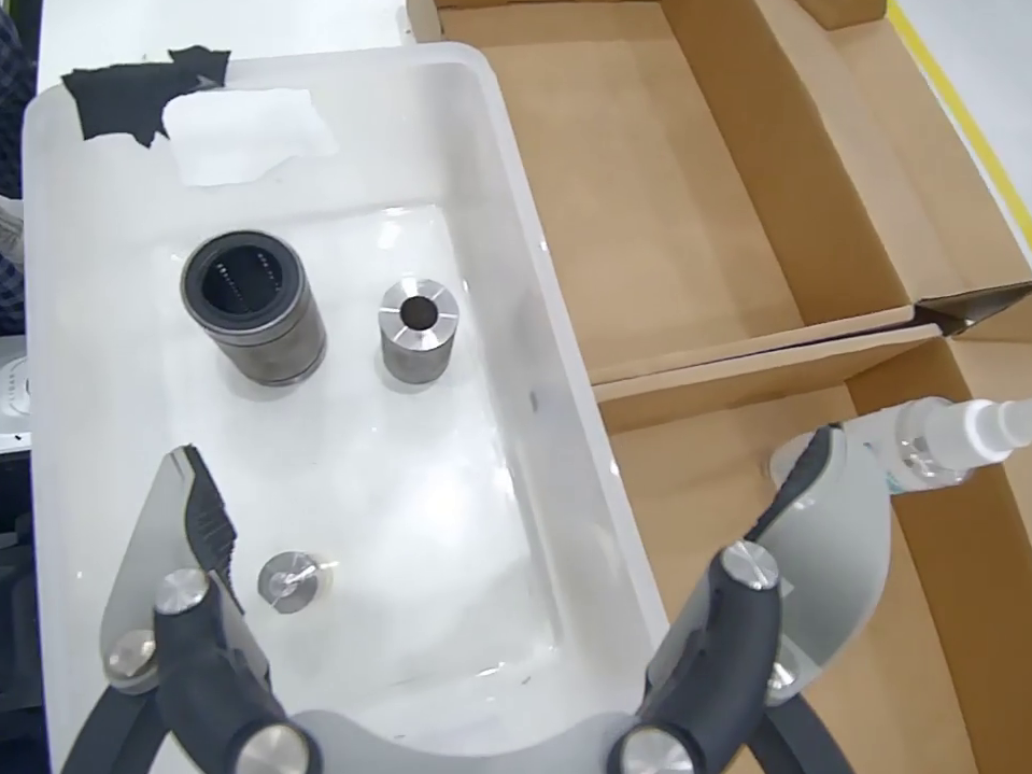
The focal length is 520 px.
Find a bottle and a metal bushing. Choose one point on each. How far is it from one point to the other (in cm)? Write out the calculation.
Bottle: at (929, 444), depth ~ 20.7 cm
Metal bushing: at (244, 290), depth ~ 25.3 cm
Offset in the image plane ~ 31.6 cm
Depth offset = 25.3 - 20.7 = 4.6 cm
Distance = sqrt(offset in the image plane**2 + depth offset**2) = sqrt(31.6**2 + 4.6**2) = 31.9 cm
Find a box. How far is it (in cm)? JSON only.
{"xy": [780, 245], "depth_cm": 33.9}
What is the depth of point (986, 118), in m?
1.47
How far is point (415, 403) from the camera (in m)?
0.29
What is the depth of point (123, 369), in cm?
26.6
